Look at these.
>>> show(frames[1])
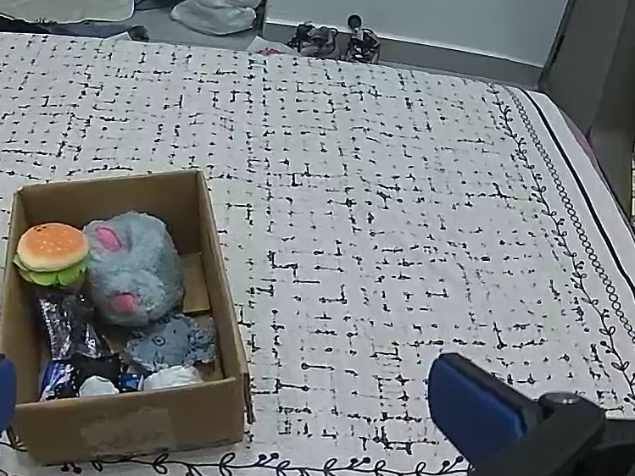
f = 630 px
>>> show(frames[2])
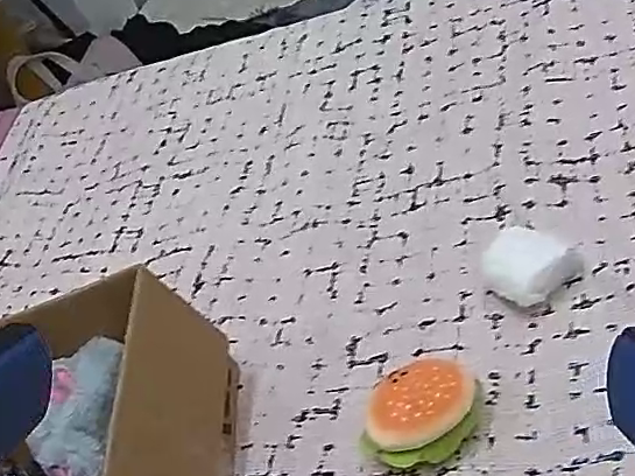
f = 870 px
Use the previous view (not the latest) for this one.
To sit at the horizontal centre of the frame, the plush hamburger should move right.
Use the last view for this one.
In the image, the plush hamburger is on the right.
